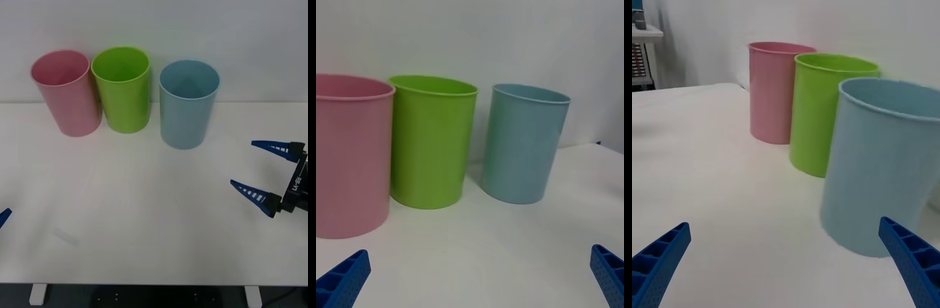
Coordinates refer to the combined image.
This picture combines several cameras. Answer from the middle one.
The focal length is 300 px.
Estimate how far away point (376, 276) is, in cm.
38.2
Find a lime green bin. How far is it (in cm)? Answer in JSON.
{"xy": [431, 140], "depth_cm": 47.4}
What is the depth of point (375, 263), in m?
0.400
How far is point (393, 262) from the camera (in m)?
0.409
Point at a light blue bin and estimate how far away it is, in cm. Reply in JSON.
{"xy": [523, 143], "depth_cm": 54.5}
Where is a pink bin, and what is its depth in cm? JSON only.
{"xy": [339, 155], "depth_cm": 37.9}
